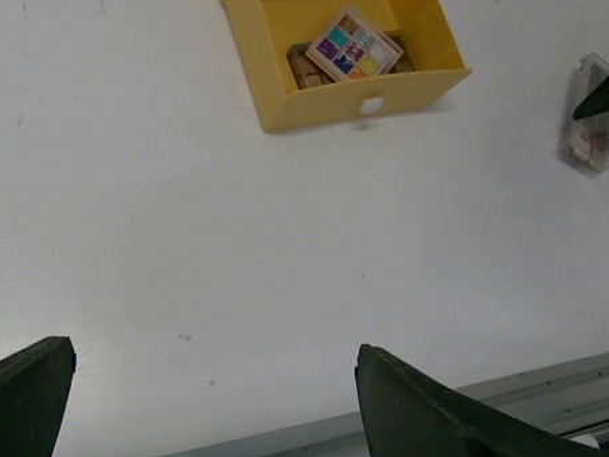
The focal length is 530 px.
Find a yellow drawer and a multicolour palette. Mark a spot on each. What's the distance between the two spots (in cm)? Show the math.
Yellow drawer: at (278, 6), depth ~ 49.8 cm
Multicolour palette: at (354, 50), depth ~ 48.3 cm
Difference across the image ~ 8.4 cm
Depth difference = 49.8 - 48.3 = 1.5 cm
Straight-line distance = sqrt(difference across the image**2 + depth difference**2) = sqrt(8.4**2 + 1.5**2) = 8.5 cm
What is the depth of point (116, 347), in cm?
39.0
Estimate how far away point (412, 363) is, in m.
0.45
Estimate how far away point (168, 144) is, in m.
0.44
